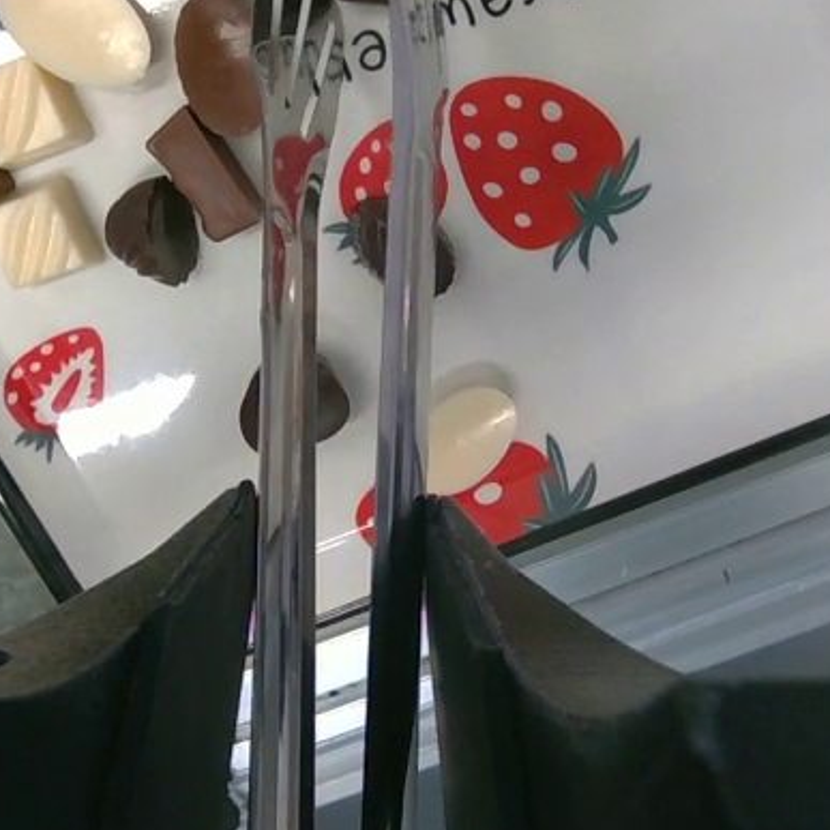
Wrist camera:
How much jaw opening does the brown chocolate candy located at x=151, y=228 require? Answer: 28 mm.
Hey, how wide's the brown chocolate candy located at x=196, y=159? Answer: 17 mm.
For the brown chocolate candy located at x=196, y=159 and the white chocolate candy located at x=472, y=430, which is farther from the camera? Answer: The white chocolate candy.
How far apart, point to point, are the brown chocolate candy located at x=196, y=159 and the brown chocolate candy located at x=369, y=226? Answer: 53 mm.
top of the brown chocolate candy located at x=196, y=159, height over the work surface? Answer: 23 mm.
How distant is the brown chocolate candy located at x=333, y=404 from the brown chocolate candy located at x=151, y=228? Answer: 74 mm.
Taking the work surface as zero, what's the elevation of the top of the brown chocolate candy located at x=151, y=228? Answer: 29 mm.
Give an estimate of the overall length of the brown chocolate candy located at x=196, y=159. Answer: 34 mm.
